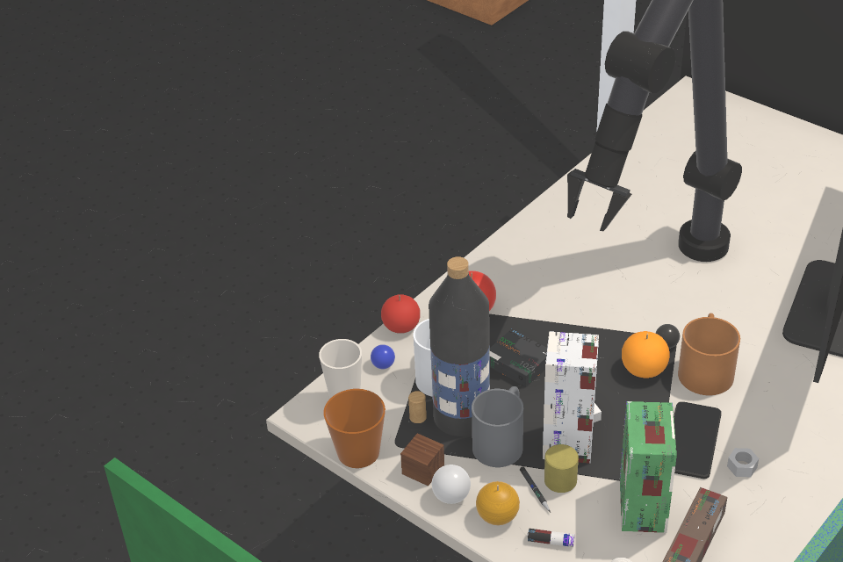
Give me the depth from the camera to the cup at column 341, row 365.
2.2 meters
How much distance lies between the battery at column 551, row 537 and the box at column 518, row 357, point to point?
0.4 meters
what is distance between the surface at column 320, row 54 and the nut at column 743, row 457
2.6 meters
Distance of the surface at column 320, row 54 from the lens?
4.3 meters
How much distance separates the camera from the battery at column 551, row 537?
1.9 meters
